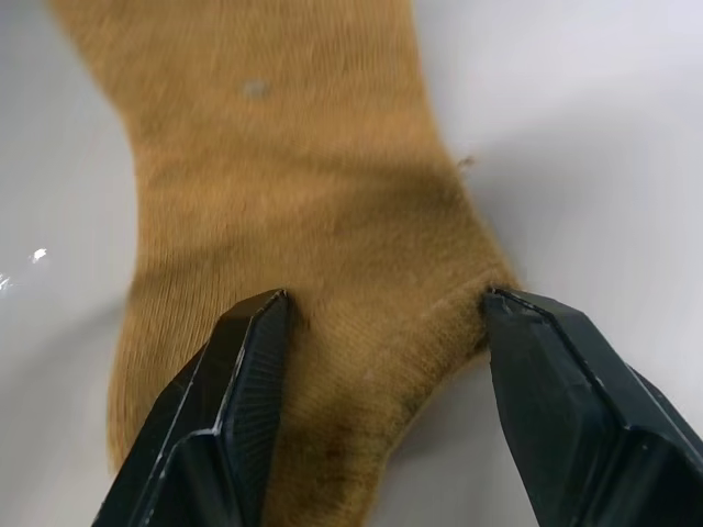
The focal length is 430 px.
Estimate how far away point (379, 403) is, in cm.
8.8
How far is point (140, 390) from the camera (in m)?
0.095
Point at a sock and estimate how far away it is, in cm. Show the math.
Location: (293, 169)
Opposite edges: (135, 271), (483, 227)
Size in pixels = √((483 - 135)² + (271 - 227)²) = 351 px
Physical size ≈ 8.4 cm
Depth = focal length × physical size / size in pixels = 430 × 8.4 / 351 = 10.3 cm
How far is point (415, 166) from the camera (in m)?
0.103
